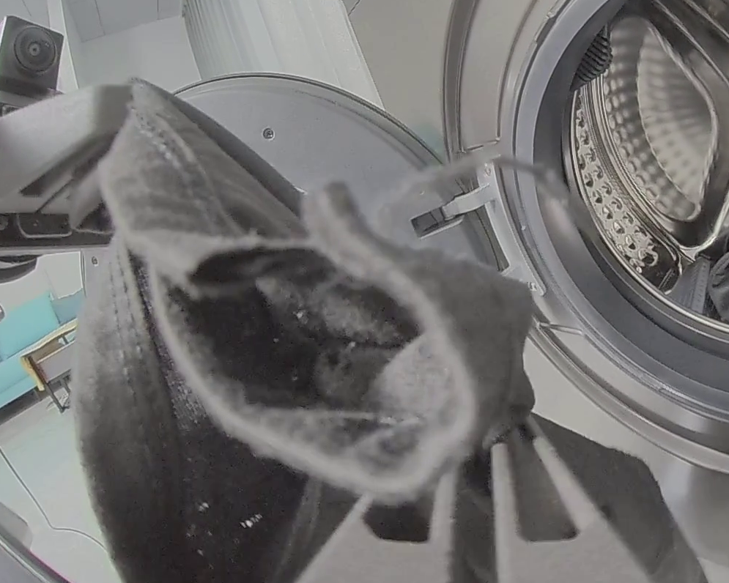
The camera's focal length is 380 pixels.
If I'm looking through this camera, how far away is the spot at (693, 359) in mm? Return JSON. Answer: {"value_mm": 243}
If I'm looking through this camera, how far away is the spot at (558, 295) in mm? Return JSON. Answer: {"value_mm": 300}
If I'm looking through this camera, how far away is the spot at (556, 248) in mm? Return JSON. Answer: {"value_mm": 276}
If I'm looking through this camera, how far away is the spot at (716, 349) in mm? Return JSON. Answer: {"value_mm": 241}
